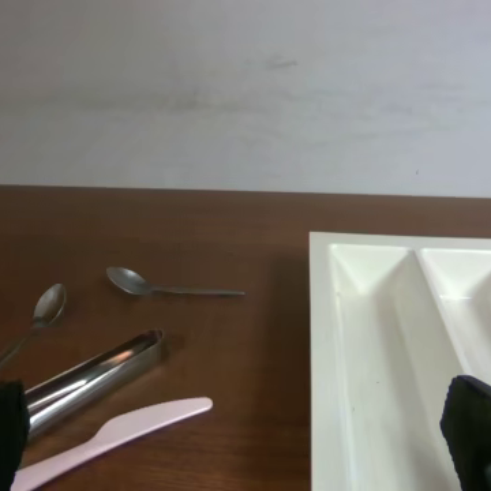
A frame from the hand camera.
- Which thirds line could the spoon at (123, 277) reach without crossing the centre of the frame: left or right?
A) right
B) left
- B
- In image coordinates where y increases downward, which object has the bigger y value: the spoon at (123, 277) or the pale utensil at (150, 418)?
A) the pale utensil
B) the spoon
- A
- Would the spoon at (123, 277) appear on the right or left if this photo were shown mirrored?
A) right
B) left
- A
- Would tapping the pale utensil at (150, 418) from the left move it closer to the middle of the image?
A) yes
B) no
- A
- For the pale utensil at (150, 418) to come late in a sideways sweep across the picture, which side should the sweep start on, right or left?
A) right
B) left
- A
